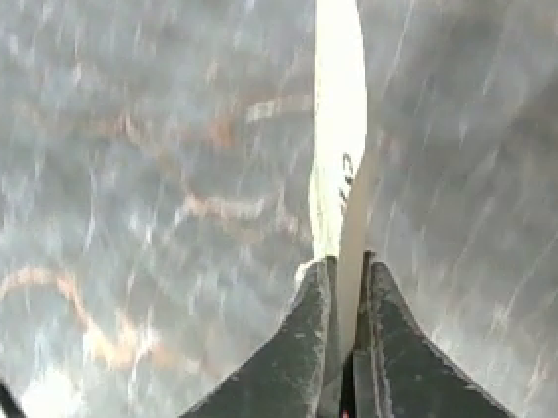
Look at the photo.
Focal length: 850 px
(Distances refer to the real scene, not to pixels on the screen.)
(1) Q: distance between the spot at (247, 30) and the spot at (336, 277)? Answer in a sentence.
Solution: As the crow flies, the spot at (247, 30) to the spot at (336, 277) is 7.5 in.
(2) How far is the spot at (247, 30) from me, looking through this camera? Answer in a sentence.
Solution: In this image, the depth of the spot at (247, 30) is roughly 11.9 in.
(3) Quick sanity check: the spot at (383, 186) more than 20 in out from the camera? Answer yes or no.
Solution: No.
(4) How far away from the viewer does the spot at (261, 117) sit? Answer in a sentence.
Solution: Looking through the camera, the spot at (261, 117) is about 11.6 in away.
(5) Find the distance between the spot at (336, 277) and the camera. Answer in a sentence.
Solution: From the viewpoint of this photo, the spot at (336, 277) is 5.1 in away.
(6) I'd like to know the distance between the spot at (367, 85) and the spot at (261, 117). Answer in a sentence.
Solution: As the crow flies, the spot at (367, 85) to the spot at (261, 117) is 1.6 in.
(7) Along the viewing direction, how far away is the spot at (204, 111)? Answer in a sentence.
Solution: In this image, the depth of the spot at (204, 111) is roughly 12.2 in.
